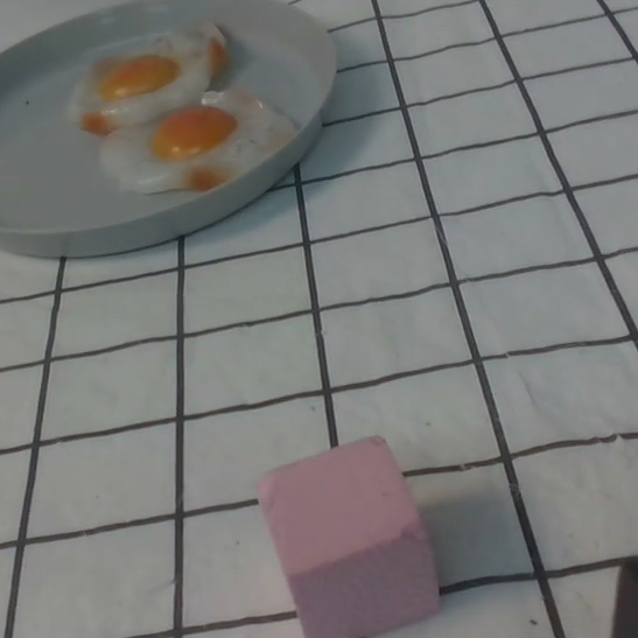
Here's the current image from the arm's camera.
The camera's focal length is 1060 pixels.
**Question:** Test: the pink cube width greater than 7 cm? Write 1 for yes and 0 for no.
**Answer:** 0

